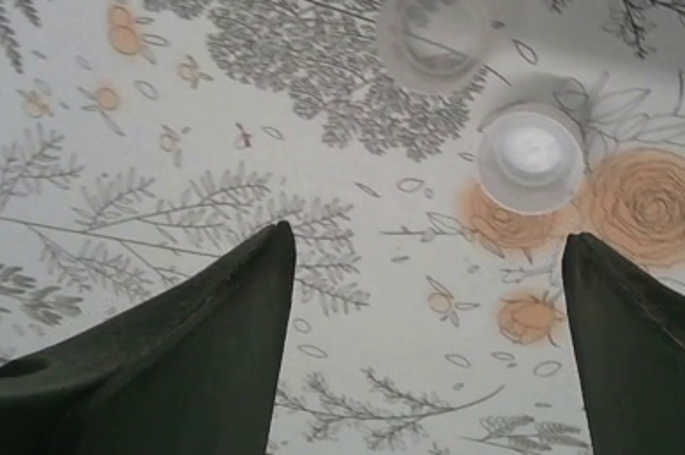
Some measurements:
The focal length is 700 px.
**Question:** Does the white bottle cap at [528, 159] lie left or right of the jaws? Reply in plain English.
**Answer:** From the hand's current position, the white bottle cap at [528, 159] is to the right.

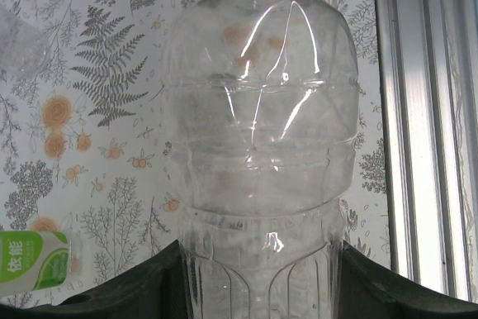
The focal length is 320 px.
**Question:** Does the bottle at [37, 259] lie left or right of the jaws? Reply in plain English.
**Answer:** From the hand's current position, the bottle at [37, 259] is to the left.

